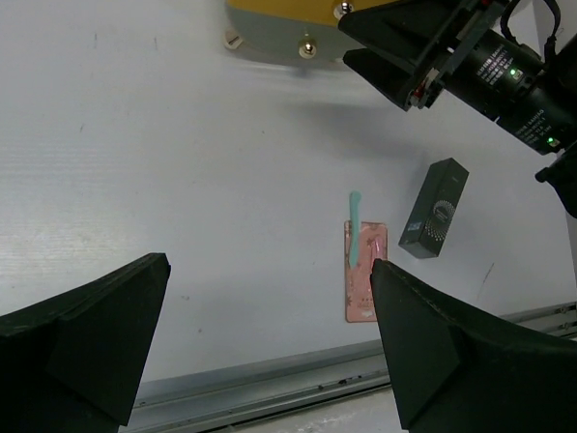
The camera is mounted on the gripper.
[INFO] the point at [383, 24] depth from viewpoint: 30.8 cm
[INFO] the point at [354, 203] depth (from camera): 52.6 cm
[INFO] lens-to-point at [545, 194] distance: 70.5 cm
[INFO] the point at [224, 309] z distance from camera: 43.3 cm
